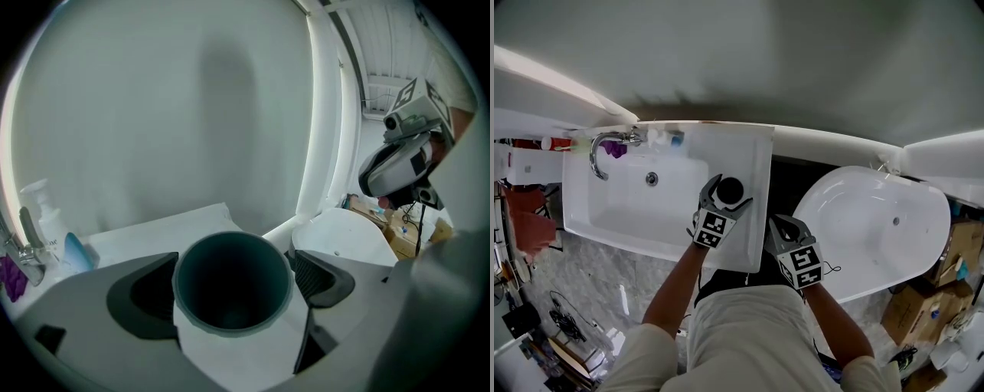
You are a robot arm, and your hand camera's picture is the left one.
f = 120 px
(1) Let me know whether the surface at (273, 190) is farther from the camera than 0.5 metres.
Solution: yep
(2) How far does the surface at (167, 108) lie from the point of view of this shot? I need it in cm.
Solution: 24.5 centimetres
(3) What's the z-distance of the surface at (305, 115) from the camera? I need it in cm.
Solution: 61.0 centimetres
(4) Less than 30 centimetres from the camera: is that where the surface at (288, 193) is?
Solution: nope
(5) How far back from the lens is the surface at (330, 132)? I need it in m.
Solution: 0.612 metres
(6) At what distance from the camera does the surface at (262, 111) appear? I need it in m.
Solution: 0.424 metres
